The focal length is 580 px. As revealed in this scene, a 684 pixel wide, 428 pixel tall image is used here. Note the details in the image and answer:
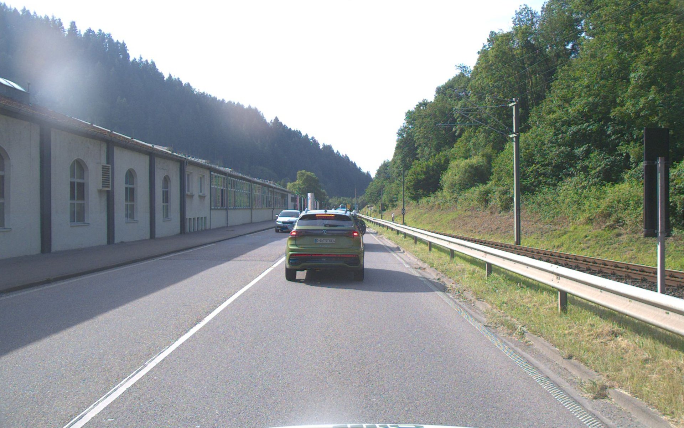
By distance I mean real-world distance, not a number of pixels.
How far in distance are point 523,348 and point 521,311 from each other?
165cm

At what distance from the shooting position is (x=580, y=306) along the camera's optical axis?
8525mm

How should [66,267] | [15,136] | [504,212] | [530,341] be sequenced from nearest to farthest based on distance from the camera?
[530,341], [66,267], [15,136], [504,212]

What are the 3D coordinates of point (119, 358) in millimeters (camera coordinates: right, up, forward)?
(-2366, -1460, 5980)

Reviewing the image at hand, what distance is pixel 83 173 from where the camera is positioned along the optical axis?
815 inches

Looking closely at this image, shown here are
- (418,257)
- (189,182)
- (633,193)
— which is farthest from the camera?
(189,182)

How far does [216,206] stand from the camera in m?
41.2

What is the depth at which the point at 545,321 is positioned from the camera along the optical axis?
753 centimetres

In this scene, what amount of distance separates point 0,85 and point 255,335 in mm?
23452

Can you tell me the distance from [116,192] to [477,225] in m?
34.1

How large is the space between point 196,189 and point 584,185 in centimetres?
2681

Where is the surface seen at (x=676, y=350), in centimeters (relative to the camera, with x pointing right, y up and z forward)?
(325, -131, 568)

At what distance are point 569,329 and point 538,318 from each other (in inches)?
31.9

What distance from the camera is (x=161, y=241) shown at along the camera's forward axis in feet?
84.5

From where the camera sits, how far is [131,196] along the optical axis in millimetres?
25273

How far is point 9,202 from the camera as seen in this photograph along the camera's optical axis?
52.0 ft

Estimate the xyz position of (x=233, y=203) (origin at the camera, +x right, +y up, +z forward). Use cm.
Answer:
(-943, 58, 4755)

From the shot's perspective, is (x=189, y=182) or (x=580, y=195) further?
(x=580, y=195)

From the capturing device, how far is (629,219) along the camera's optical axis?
30.6m

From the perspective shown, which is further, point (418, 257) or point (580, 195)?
point (580, 195)

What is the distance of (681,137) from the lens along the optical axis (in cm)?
3517

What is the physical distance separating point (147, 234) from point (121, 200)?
11.5 feet

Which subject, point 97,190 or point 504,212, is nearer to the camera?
point 97,190
